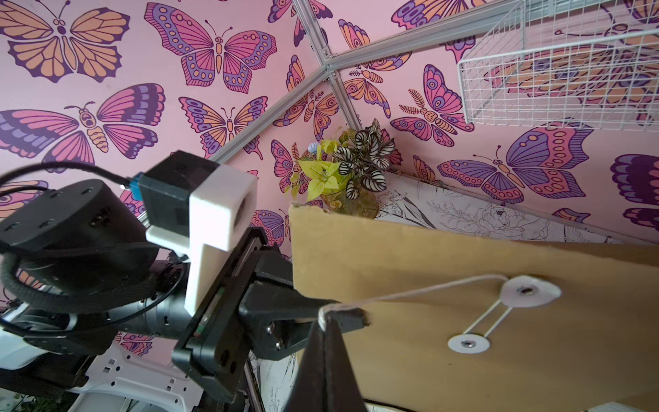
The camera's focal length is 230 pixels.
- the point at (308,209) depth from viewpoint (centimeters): 11
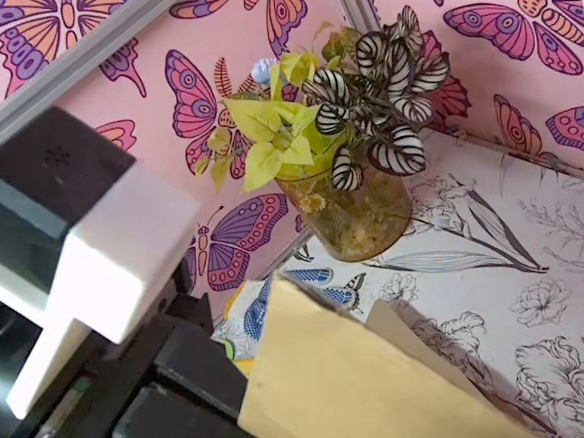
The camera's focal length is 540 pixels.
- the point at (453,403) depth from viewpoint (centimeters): 12
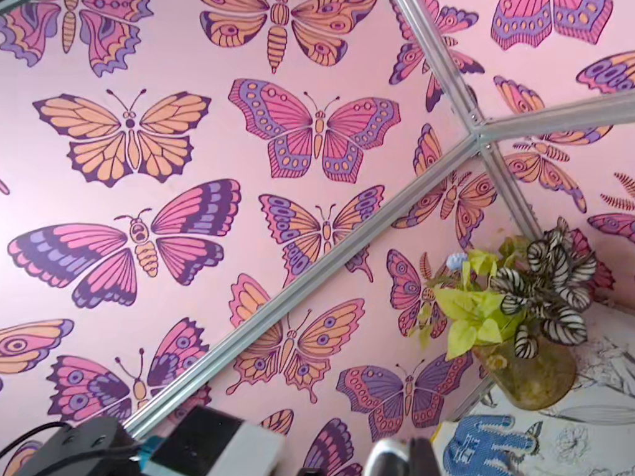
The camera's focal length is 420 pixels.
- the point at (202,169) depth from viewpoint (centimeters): 74
